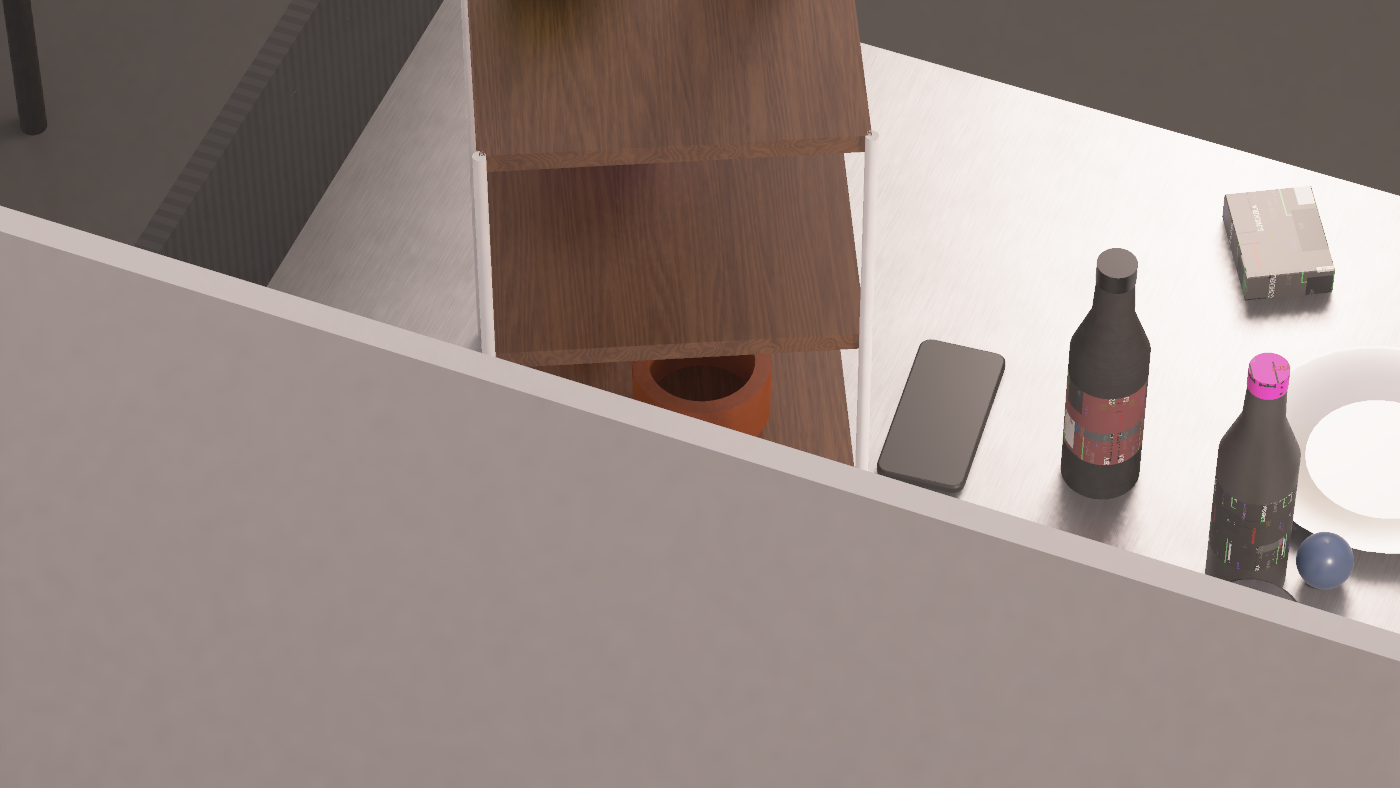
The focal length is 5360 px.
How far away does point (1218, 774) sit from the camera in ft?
10.98

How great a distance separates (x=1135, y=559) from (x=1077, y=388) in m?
0.71

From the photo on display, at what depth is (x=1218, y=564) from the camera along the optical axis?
155.61 inches

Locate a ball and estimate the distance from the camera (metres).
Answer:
[1325,560], 3.948 metres

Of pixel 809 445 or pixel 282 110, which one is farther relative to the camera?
pixel 282 110

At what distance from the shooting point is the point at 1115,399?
395.0 centimetres

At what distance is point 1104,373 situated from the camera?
393.1cm

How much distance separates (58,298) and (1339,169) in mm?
2282

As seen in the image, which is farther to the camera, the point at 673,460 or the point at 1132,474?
the point at 1132,474

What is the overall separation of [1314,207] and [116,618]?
1.06m

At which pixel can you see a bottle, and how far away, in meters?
(1256, 481), 3.865 meters

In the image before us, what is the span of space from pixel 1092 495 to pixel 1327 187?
379 mm

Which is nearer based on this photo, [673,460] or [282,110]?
[673,460]

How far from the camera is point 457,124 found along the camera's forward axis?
4295mm

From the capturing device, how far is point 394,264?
4196 mm

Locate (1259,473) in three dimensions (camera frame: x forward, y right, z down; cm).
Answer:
(386.1, 40.3, 5.7)

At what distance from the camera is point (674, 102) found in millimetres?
3487

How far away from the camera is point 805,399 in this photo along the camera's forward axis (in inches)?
150.71

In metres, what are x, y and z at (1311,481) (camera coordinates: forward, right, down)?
(4.042, 0.461, 0.066)
